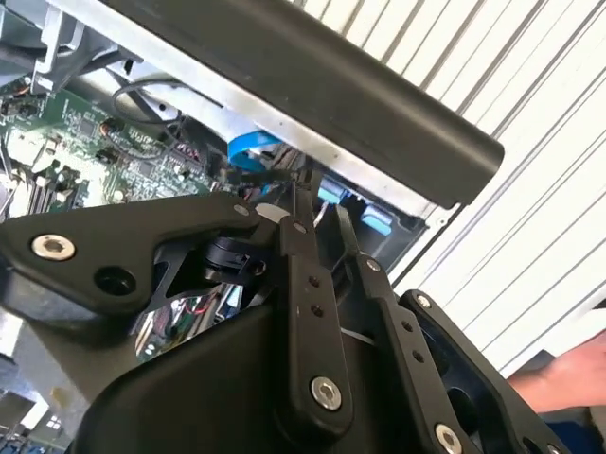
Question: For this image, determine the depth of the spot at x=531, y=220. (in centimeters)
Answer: 35.3 centimeters.

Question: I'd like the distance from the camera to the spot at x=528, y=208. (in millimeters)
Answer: 349 millimeters.

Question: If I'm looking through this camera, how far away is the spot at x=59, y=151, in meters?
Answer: 0.334 meters.

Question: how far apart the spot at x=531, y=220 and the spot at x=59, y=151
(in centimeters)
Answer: 44.2 centimeters.

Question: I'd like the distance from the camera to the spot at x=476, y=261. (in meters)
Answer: 0.378 meters.

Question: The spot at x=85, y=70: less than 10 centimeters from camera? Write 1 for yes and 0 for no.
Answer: 0

